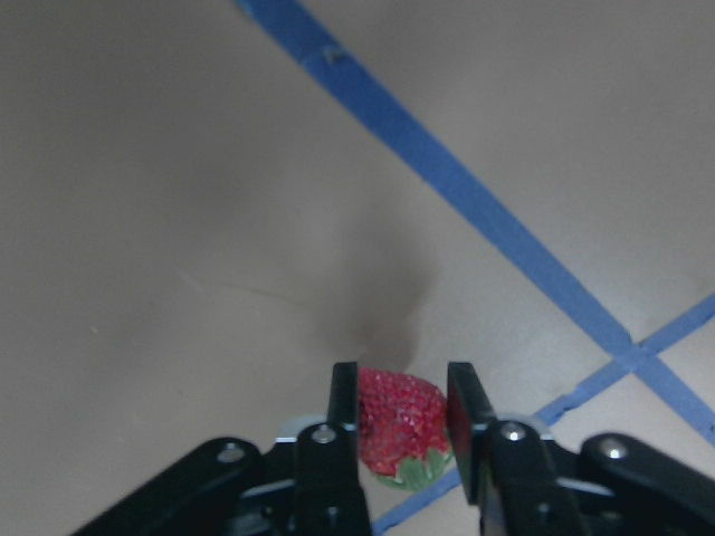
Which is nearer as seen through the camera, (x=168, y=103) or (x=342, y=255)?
(x=168, y=103)

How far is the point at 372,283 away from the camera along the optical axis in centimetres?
15.2

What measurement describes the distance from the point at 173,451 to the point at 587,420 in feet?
0.50

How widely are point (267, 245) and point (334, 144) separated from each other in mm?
34

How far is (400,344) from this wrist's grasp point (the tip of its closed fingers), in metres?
0.01

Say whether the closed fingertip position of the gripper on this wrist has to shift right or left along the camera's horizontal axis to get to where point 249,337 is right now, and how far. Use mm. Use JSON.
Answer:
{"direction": "left", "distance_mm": 48}

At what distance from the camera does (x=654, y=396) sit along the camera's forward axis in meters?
0.19

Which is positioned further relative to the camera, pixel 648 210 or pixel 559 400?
pixel 559 400

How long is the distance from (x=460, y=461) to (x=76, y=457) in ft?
0.47

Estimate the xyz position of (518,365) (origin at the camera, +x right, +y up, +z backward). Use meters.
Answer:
(0.051, -0.033, -0.174)

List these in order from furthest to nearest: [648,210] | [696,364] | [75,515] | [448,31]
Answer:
[75,515]
[696,364]
[648,210]
[448,31]

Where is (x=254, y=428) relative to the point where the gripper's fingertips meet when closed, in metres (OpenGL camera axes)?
(-0.051, -0.019, -0.026)

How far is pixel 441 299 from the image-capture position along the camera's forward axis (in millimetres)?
157

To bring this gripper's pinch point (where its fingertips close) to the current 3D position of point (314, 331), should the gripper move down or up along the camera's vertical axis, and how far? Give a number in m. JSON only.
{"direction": "up", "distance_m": 0.019}

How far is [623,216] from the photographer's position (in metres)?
0.14

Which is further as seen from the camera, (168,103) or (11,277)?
(11,277)

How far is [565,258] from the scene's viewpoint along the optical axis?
150 mm

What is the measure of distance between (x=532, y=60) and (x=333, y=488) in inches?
3.92

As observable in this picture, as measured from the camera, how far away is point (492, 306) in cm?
15.9

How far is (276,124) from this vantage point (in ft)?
0.41

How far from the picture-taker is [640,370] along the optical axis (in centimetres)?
17.9

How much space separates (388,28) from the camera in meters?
0.11

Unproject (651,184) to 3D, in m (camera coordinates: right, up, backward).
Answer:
(0.076, 0.022, -0.138)

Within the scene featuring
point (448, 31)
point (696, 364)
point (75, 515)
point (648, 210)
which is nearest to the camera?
point (448, 31)

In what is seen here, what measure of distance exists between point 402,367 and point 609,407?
0.08 meters

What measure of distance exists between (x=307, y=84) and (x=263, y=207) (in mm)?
34

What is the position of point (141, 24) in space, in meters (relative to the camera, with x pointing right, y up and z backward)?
(-0.048, 0.051, -0.111)
